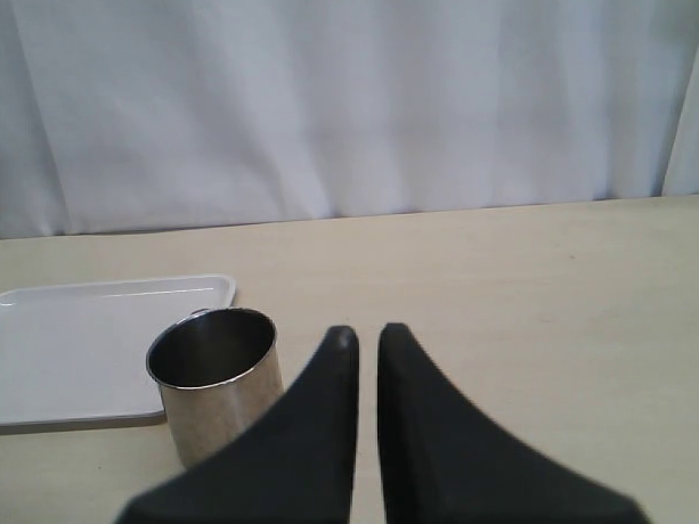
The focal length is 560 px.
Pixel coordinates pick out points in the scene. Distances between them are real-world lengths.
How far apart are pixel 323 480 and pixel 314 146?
638 millimetres

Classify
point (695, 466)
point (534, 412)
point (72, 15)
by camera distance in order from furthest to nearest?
point (72, 15) > point (534, 412) > point (695, 466)

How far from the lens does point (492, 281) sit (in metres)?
0.550

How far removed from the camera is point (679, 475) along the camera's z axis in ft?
1.121

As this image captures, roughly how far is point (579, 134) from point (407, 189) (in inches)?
8.29

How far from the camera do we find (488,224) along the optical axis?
0.664m

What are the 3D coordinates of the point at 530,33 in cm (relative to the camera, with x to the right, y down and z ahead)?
(19.6, -24.8, 60.4)

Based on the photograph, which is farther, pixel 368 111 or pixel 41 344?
pixel 368 111

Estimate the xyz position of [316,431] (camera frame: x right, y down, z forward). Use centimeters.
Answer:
(-0.4, 2.2, 7.5)

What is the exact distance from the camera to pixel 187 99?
0.654 meters

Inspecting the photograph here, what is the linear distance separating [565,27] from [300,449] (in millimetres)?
642

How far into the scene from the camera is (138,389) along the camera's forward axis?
0.455 meters

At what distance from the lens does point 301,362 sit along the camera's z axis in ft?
1.534

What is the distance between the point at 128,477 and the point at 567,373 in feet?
1.045

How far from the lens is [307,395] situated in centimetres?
8.6

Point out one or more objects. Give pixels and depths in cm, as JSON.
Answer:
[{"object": "tray", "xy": [78, 345], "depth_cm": 51.8}]

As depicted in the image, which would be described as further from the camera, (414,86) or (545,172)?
(545,172)

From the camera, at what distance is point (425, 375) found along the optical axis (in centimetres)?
9.3
